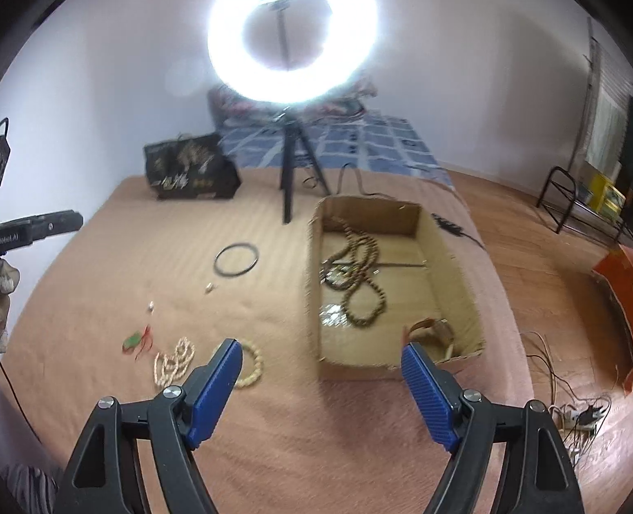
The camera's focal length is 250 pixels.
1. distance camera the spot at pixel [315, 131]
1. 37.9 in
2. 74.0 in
1
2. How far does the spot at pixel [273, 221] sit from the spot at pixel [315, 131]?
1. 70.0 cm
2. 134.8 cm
1
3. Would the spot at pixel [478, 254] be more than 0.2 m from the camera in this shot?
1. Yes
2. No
1
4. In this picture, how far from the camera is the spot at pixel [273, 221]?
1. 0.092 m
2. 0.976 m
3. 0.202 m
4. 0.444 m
4
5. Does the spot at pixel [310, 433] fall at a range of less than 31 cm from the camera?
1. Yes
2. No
1
